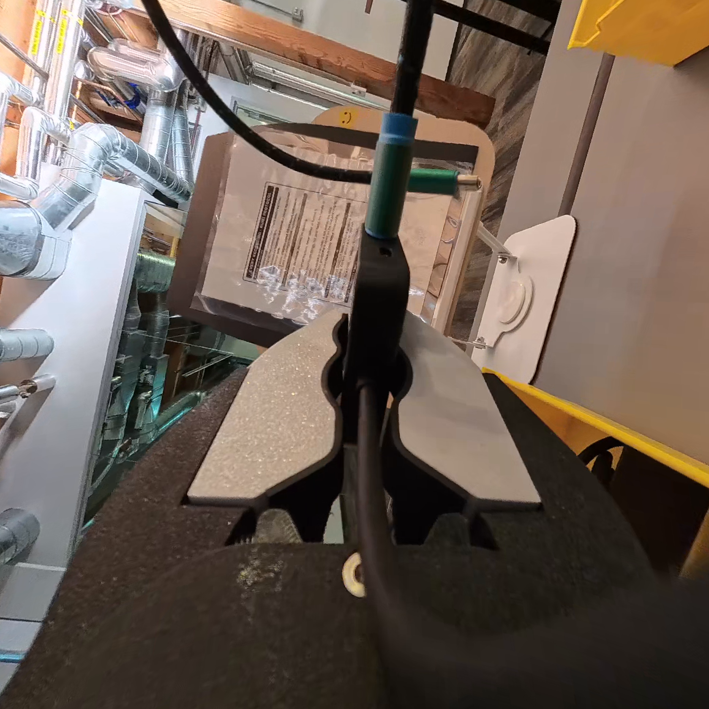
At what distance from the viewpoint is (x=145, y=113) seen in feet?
9.60

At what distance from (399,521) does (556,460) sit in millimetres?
37

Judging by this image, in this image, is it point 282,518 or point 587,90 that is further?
point 587,90

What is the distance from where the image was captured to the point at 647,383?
0.27 m

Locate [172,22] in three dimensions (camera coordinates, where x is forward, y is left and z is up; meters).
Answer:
(2.352, 1.297, 2.374)

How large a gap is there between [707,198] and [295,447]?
1.206ft

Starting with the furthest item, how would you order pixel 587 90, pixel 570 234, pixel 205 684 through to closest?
pixel 587 90
pixel 570 234
pixel 205 684

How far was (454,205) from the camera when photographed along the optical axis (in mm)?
370

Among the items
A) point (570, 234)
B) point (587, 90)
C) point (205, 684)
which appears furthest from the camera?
point (587, 90)

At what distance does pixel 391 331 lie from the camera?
0.09m

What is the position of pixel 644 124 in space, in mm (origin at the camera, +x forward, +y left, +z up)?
(321, -295, 233)

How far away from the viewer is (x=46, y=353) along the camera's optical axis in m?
2.52

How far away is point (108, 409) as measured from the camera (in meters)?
3.34

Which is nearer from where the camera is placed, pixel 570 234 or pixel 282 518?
pixel 282 518

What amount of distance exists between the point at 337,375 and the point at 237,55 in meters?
4.78

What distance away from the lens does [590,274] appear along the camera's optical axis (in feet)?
1.16

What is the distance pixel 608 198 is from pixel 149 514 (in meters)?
0.46

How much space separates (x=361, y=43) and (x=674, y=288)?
5.55 meters

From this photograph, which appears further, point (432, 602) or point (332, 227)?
point (332, 227)

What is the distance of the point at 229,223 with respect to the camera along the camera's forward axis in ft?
1.43

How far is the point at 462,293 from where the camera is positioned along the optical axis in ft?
8.04

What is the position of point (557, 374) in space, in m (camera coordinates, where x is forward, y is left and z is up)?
(0.370, -0.226, -0.021)
